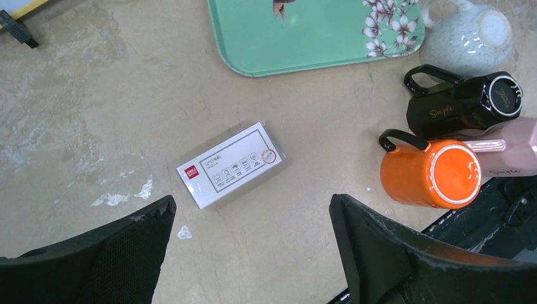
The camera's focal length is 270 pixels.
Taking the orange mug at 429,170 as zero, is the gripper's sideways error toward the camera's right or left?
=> left
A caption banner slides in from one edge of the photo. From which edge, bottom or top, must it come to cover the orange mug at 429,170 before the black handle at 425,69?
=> bottom
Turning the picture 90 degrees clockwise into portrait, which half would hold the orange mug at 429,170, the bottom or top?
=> bottom
